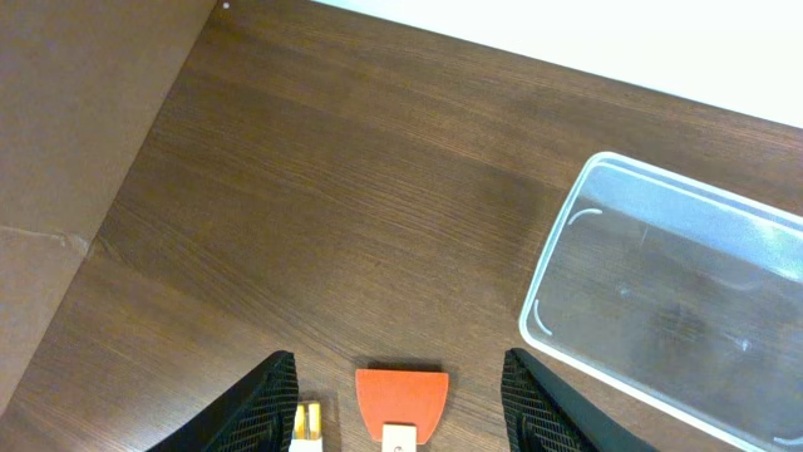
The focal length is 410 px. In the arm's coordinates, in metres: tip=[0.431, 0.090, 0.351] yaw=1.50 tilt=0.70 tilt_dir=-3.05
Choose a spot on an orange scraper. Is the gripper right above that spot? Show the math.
Orange scraper: pixel (399, 394)
Spot straight below the gripper: (445, 333)
Error right in the picture ~ -0.049 m
Error up in the picture ~ -0.062 m
Picture right, in the arm's axes = (cos(yaw), sin(yaw)) = (cos(1.50), sin(1.50)) = (0.071, 0.997)
Picture up, in the arm's axes = (-sin(yaw), cos(yaw)) = (-0.997, 0.071)
Move = error right * picture right + error up * picture up = -0.049 * (0.071, 0.997) + (-0.062) * (-0.997, 0.071) = (0.058, -0.053) m
Goal = tip + move = (0.431, 0.090) + (0.058, -0.053) = (0.489, 0.037) m
Length of the move = sqrt(0.058**2 + (-0.053)**2) = 0.079 m
Lined up (within 0.02 m)? 0.079 >= 0.02, so no
